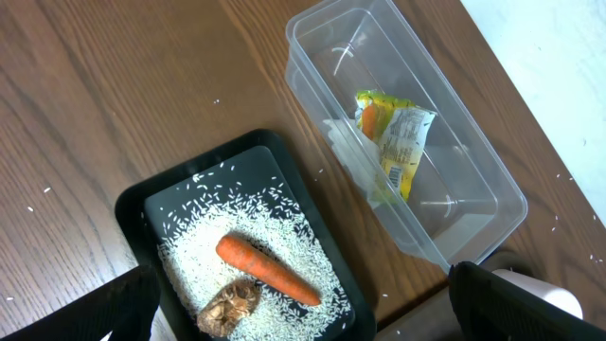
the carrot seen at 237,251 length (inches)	5.2
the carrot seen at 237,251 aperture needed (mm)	24
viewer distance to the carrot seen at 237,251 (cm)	33.2
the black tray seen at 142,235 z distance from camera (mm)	335
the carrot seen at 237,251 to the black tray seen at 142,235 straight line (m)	0.106
